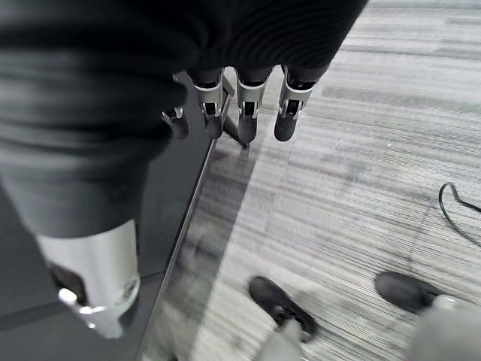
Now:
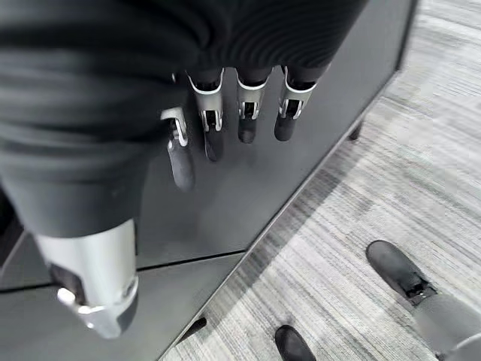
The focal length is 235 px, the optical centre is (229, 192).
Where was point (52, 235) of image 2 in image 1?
on the gripper
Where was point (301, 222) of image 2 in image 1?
[227, 230]
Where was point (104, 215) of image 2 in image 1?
on the gripper
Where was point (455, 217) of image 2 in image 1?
[334, 183]
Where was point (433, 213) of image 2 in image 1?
[318, 186]
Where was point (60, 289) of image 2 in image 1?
on the gripper
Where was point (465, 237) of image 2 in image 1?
[347, 196]
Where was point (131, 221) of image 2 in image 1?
on the gripper
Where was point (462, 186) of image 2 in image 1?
[331, 156]
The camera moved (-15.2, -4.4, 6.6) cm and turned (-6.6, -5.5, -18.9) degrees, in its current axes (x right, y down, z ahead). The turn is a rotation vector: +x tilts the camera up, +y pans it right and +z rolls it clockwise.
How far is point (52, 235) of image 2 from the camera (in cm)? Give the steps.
In image 1: it moves with the camera, so can't triangulate
Depth by eye ≈ 6.1 cm
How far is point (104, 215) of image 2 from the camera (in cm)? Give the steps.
In image 1: it moves with the camera, so can't triangulate
Depth by eye ≈ 6.3 cm
